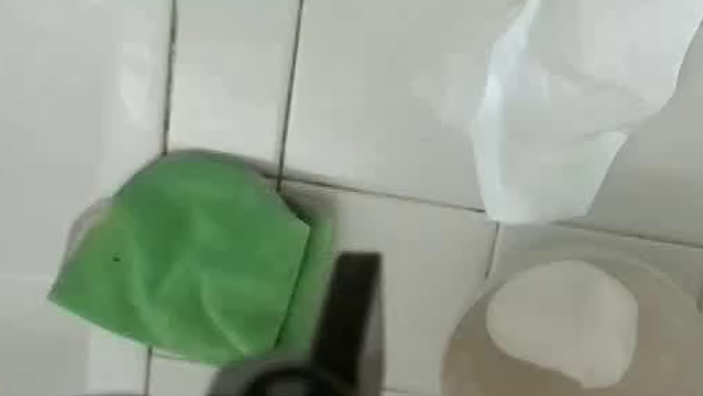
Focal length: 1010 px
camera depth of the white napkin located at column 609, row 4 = 0.450 metres.
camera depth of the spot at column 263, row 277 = 0.493 metres.
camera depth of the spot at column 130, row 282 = 0.515 metres.
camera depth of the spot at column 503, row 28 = 0.462 metres.
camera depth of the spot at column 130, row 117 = 0.499 metres.
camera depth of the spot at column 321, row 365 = 0.125 metres.
